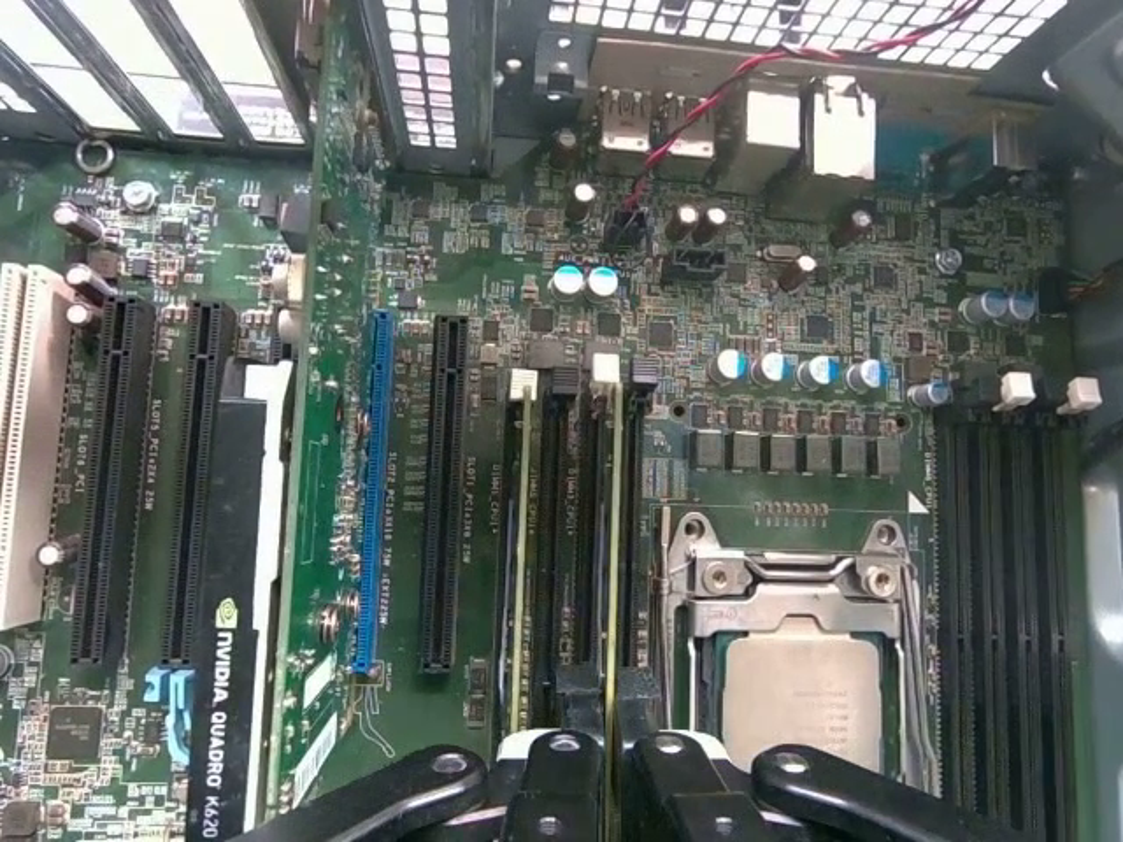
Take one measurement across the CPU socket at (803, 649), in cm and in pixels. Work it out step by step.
Physical size ≈ 7.4 cm
Edges: (662, 645), (922, 654)
Apparent size = √((922 − 662)² + (654 − 645)²) = 260 px
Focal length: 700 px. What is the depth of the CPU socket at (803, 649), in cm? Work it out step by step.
Depth = focal length × physical size / apparent size = 700 × 7.4 / 260 = 19.9 cm
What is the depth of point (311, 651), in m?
0.123
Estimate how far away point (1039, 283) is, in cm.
21.0
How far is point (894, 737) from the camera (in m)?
0.186
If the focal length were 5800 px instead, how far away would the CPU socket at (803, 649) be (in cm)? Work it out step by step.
Depth = focal length × physical size / apparent size = 5800 × 7.4 / 260 = 165.1 cm
